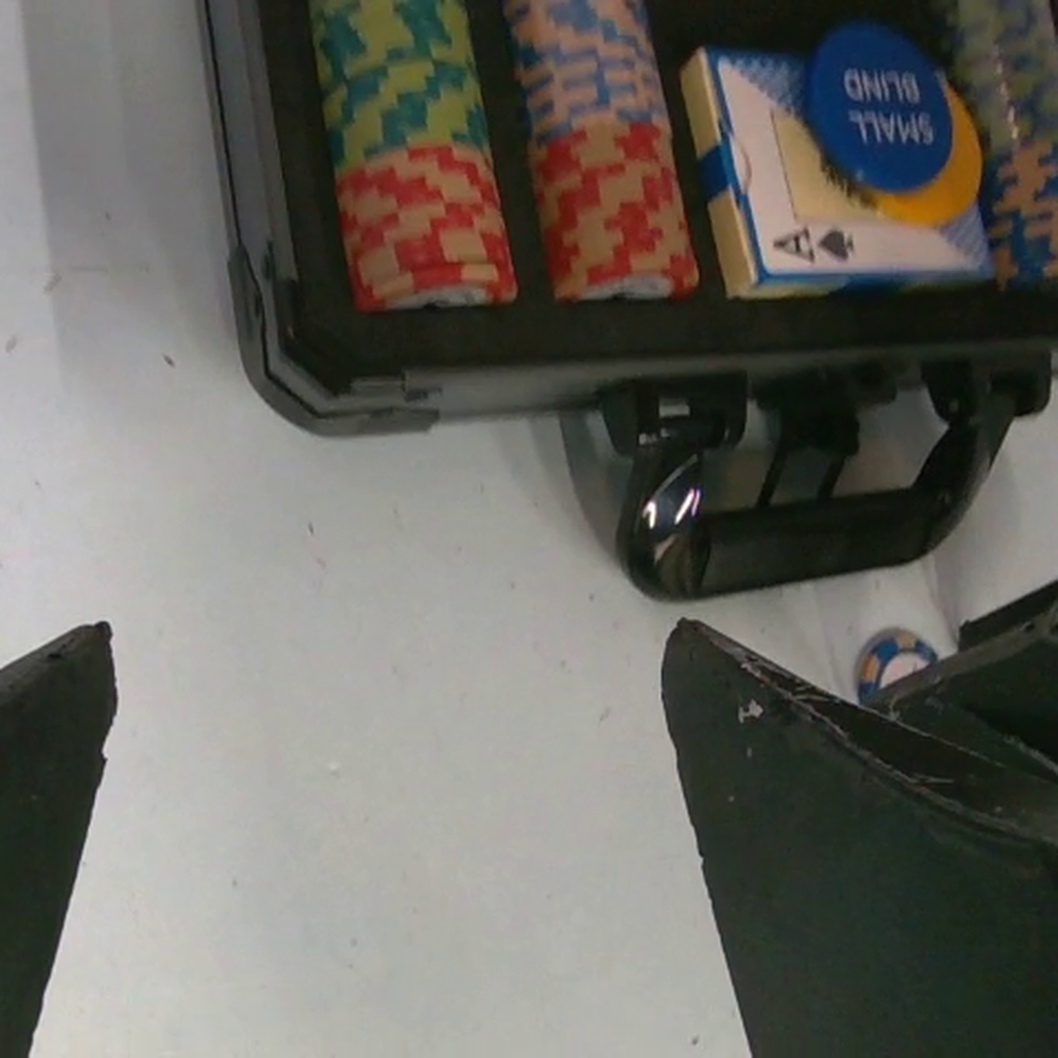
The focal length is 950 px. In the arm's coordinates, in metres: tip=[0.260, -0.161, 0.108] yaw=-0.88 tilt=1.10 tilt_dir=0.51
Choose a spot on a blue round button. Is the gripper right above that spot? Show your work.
Blue round button: at (878, 111)
Where the gripper would land: (255, 679)
Gap right in the picture: about 0.151 m
Gap up in the picture: about 0.150 m
Picture right, in the arm's axes = (cos(yaw), sin(yaw)) = (cos(-0.88), sin(-0.88)) = (0.637, -0.771)
Picture up, in the arm's axes = (-sin(yaw), cos(yaw)) = (0.771, 0.637)
Move = gap right * picture right + gap up * picture up = 0.151 * (0.637, -0.771) + 0.150 * (0.771, 0.637) = (0.212, -0.021) m
New position = tip + move = (0.260, -0.161) + (0.212, -0.021) = (0.472, -0.182) m
Length of the move = sqrt(0.212^2 + (-0.021)^2) = 0.213 m
Lined up (within 0.02 m)? 0.213 >= 0.02, so no
